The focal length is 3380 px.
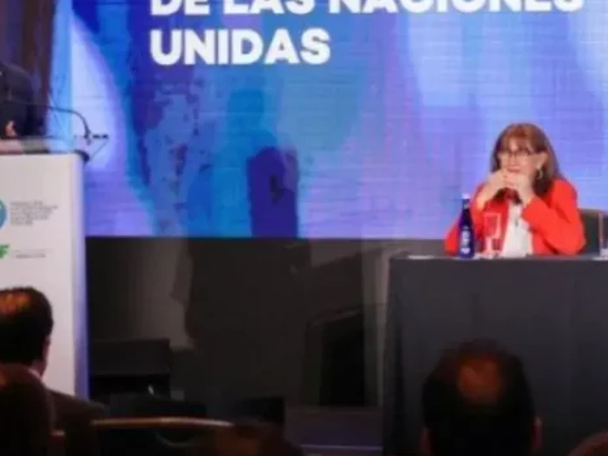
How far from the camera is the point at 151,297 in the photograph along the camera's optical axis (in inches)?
595

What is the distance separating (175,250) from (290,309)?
23.0 inches

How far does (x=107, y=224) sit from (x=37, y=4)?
103 centimetres

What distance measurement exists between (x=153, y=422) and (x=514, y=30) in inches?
296

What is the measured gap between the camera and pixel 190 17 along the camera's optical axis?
1471 centimetres

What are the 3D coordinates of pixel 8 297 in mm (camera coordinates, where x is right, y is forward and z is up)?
(-672, 7700, -158)

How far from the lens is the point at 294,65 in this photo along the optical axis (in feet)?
48.0

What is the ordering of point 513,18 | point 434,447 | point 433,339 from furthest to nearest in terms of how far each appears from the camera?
point 513,18, point 433,339, point 434,447

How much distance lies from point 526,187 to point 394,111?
2.82 m

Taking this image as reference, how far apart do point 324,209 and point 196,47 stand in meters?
0.90

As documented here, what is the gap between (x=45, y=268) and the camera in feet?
37.3

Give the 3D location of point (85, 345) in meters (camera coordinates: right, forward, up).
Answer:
(-0.75, 11.60, -0.40)

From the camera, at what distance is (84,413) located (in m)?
7.42

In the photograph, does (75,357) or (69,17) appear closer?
(75,357)

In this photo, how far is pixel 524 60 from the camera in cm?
1431

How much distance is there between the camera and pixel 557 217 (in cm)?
1176

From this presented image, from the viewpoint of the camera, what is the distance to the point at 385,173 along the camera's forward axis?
14.5m

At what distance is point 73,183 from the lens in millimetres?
11387

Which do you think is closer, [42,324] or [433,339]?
[42,324]

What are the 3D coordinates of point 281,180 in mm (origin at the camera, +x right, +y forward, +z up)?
(-97, 14695, 204)

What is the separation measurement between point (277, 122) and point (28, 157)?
349 centimetres

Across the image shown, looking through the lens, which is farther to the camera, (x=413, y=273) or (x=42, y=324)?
(x=413, y=273)

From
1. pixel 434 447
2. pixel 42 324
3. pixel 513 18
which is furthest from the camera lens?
pixel 513 18
